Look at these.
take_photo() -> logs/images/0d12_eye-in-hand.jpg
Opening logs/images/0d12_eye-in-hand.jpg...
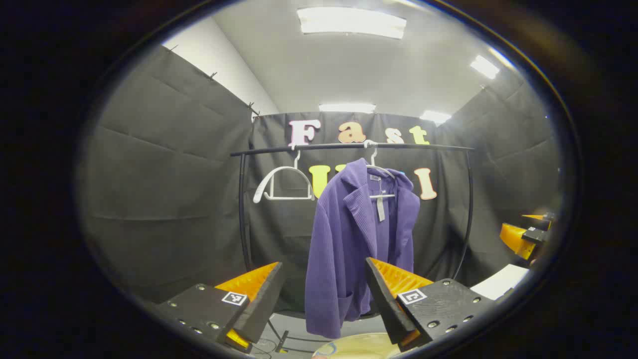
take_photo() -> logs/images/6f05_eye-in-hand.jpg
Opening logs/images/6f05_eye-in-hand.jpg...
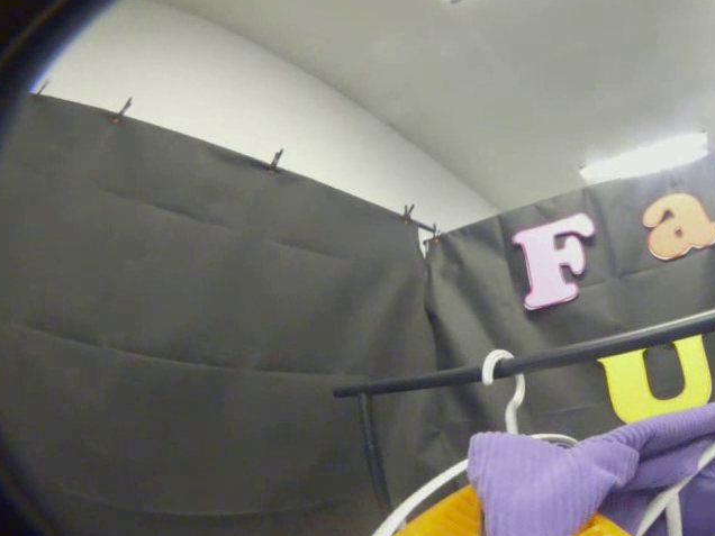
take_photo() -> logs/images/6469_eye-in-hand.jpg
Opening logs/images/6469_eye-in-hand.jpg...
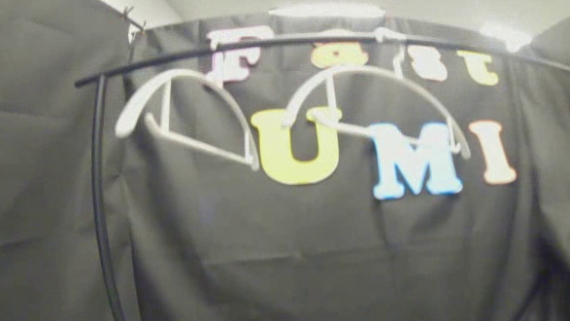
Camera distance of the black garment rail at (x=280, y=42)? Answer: roughly 393 millimeters
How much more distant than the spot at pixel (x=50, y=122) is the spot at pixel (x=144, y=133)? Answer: roughly 277 millimeters
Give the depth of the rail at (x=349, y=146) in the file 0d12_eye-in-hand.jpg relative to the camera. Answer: roughly 486 millimeters
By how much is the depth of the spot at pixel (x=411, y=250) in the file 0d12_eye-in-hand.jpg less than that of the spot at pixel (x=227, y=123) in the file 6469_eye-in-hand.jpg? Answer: 643 millimeters
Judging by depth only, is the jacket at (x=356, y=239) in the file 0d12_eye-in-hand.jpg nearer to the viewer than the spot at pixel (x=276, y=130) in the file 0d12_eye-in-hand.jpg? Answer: yes
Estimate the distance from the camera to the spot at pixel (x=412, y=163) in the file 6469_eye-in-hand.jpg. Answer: roughly 1005 millimeters
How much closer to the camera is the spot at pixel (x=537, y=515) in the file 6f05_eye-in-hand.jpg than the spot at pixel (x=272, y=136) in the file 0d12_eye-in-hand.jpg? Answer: 1276 millimeters
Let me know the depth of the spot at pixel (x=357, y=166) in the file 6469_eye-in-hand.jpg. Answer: roughly 1006 millimeters
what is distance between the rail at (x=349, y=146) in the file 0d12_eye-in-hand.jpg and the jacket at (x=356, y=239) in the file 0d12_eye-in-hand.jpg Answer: roughly 314 millimeters
